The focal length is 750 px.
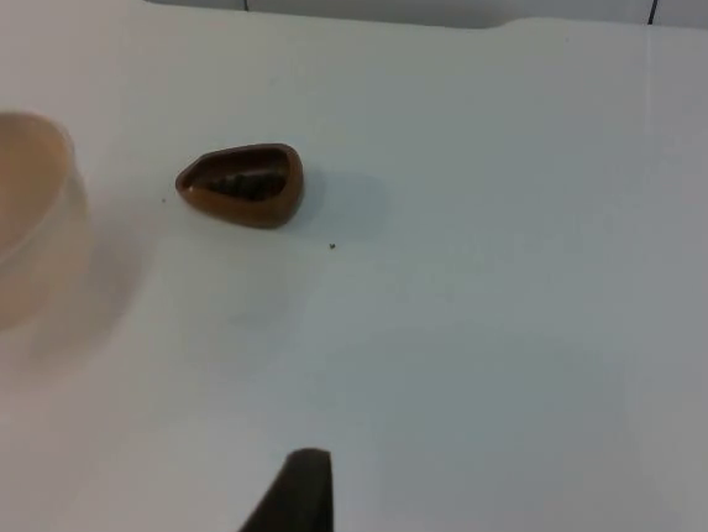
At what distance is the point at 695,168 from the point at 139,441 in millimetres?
440

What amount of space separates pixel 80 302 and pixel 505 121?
0.359 m

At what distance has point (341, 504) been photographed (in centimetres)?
40.2

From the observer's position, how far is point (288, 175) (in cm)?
56.8

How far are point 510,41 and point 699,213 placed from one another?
259 millimetres

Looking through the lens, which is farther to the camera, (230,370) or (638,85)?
(638,85)

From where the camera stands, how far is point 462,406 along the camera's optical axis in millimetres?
440

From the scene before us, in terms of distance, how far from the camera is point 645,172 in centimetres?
57.1

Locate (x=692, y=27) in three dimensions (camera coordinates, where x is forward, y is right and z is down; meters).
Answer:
(0.704, 0.311, -0.219)

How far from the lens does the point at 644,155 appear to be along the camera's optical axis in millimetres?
585

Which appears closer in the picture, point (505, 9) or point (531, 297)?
point (531, 297)

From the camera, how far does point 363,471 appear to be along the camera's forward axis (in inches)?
16.31

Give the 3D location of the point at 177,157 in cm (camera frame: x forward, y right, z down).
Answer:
(61.7, -14.3, -8.7)

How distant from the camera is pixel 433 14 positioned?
759 millimetres

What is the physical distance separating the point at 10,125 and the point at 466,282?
309 mm

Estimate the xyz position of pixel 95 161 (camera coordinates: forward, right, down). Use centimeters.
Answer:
(61.9, -20.8, -8.4)

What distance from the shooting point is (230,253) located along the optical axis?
0.541m

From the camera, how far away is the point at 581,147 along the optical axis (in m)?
0.596

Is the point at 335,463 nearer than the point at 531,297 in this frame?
Yes

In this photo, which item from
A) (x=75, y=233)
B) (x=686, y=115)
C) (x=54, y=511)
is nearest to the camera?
(x=54, y=511)

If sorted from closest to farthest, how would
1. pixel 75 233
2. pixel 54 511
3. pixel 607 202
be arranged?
pixel 54 511, pixel 75 233, pixel 607 202

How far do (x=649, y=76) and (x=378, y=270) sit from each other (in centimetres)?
31.9

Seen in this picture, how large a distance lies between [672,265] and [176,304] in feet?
1.097
